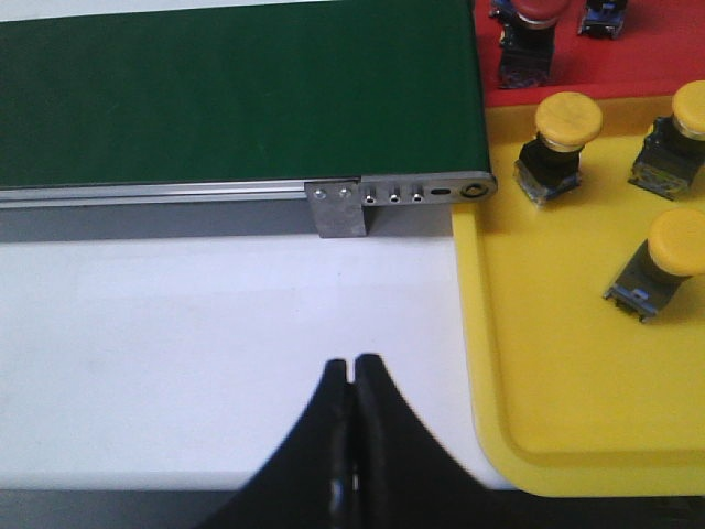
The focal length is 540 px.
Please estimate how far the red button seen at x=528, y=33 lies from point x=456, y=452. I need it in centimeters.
28.1 centimeters
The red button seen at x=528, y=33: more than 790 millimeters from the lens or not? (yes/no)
no
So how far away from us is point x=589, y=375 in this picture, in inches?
12.7 inches
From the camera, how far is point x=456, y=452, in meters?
0.310 meters
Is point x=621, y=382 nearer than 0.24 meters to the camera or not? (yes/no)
no
